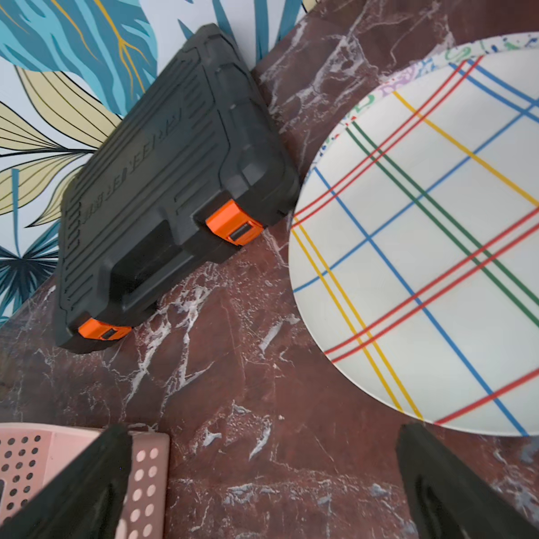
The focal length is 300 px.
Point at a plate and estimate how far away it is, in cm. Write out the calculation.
Pixel: (496, 244)
Edges: (495, 54), (495, 434)
Size in pixels = 434 − 54 = 380 px
Real size ≈ 25.1 cm
Depth = focal length × real size ÷ size in pixels = 300 × 25.1 ÷ 380 = 19.8 cm
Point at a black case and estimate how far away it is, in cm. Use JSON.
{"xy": [194, 150], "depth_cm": 31.7}
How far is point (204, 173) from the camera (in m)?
0.30
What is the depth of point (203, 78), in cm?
34.4
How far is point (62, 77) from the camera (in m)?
0.41
